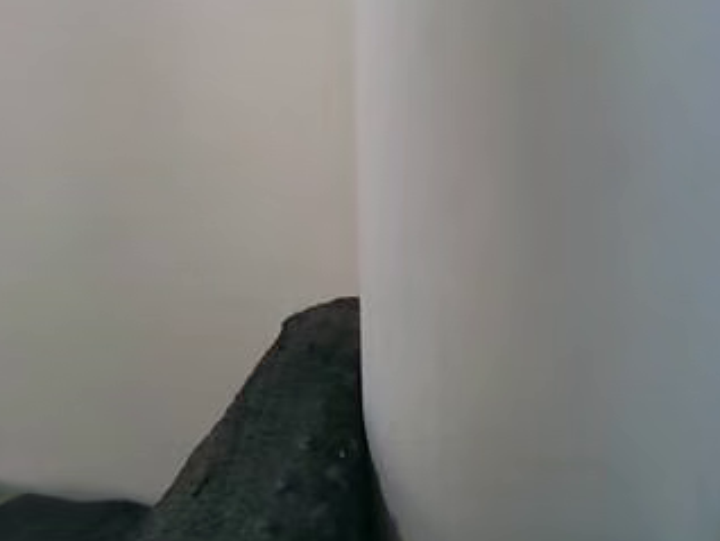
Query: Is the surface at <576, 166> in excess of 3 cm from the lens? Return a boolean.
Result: true
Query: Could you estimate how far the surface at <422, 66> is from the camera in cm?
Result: ~6.0 cm
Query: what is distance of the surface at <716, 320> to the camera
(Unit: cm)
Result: ~6.0 cm
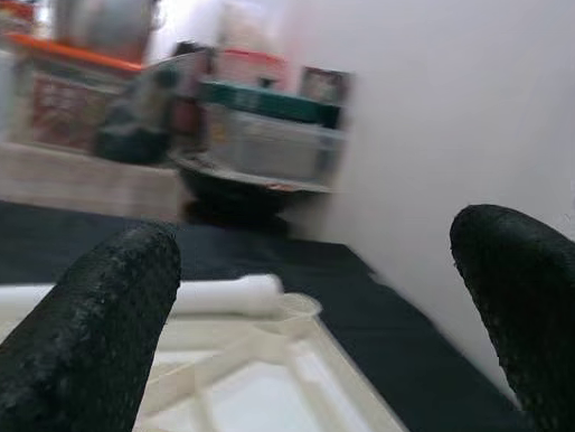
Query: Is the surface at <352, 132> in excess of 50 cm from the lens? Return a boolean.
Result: true
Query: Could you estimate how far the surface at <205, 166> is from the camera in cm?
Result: ~101.2 cm
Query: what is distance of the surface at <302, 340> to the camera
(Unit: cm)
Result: ~50.2 cm
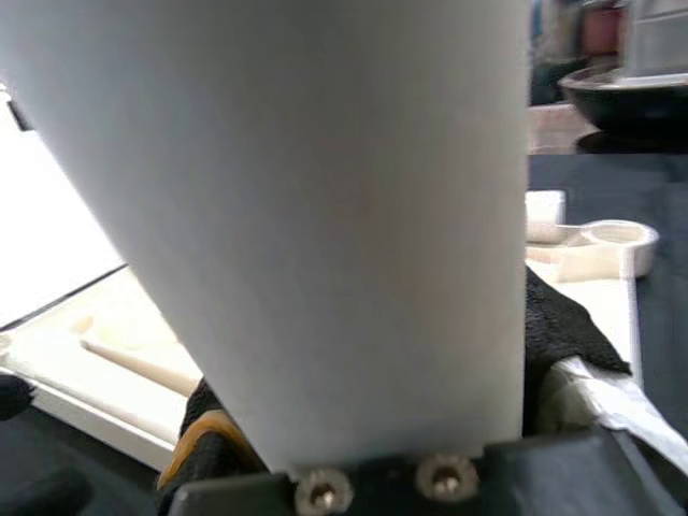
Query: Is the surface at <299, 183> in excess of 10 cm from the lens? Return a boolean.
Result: false
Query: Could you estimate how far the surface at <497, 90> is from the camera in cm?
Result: ~4.5 cm
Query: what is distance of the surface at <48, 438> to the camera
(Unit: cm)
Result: ~22.3 cm
